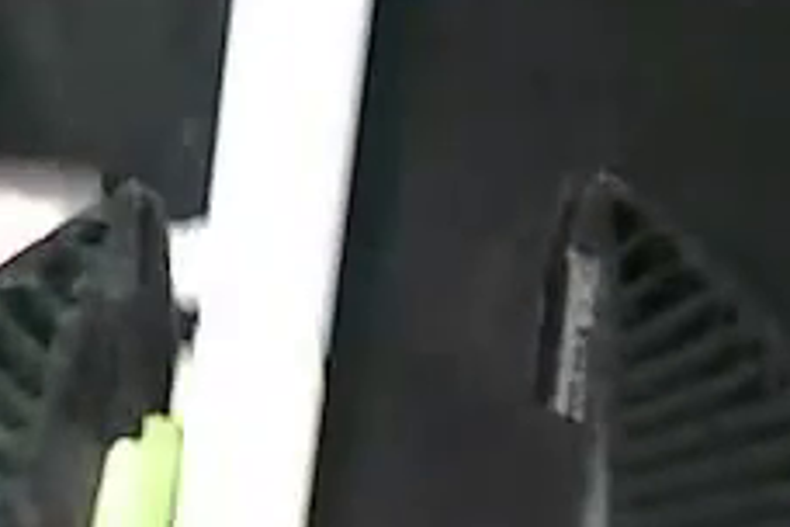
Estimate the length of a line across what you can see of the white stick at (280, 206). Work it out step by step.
True span: about 1.3 cm
Endpoints: (208, 198), (345, 215)
Span in the image = sqrt((345 - 208)^2 + (215 - 198)^2) = 138 px
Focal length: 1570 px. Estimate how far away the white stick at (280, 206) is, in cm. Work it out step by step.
Distance = focal length * true span / span in the image = 1570 * 1.3 / 138 = 14.8 cm
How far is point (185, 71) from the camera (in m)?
0.156
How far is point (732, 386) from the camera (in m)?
0.110
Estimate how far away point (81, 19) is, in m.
0.157
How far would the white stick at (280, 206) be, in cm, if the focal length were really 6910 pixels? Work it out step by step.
Distance = focal length * true span / span in the image = 6910 * 1.3 / 138 = 65.1 cm
